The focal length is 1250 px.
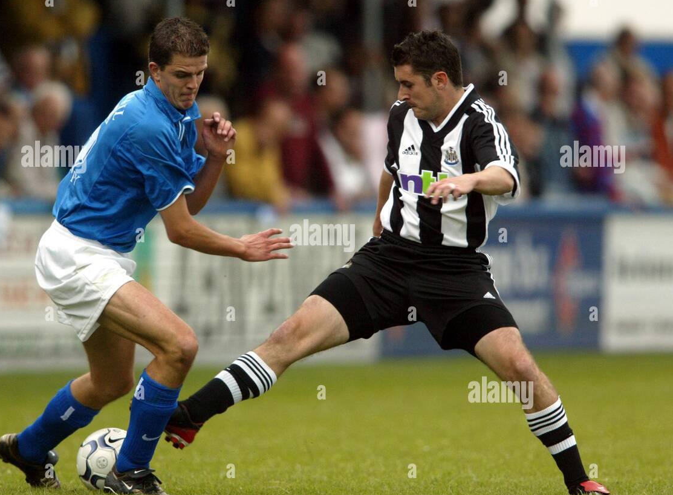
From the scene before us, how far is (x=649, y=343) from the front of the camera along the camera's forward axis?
15029 millimetres

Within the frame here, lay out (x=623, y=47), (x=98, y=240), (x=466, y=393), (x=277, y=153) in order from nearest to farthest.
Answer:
(x=98, y=240) < (x=466, y=393) < (x=277, y=153) < (x=623, y=47)

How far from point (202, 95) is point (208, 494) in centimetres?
791

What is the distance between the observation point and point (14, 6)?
1335 centimetres

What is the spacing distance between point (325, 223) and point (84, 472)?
7.30 metres

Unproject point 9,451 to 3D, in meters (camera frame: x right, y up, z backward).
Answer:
(-1.75, -1.10, -6.69)

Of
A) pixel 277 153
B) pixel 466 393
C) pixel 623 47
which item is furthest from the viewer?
pixel 623 47

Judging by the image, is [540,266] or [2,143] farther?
[540,266]

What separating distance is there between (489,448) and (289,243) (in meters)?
2.87

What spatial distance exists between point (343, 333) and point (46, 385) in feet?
18.6

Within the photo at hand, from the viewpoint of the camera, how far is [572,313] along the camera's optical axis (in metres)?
14.5

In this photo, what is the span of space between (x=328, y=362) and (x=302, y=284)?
1160mm

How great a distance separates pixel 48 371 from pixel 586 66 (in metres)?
12.2

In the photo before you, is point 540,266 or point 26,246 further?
point 540,266

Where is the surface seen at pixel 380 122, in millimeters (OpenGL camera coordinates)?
(508, 1460, -14652)

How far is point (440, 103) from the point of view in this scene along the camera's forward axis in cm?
649

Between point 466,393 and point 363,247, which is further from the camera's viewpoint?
point 466,393

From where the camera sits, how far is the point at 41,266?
6272 mm

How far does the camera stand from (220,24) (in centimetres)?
1413

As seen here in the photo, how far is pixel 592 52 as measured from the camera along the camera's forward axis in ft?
70.4

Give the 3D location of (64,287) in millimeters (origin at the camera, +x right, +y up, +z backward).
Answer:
(-1336, -196, -6139)

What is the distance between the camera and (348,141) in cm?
1414

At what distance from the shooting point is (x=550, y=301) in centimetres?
1440
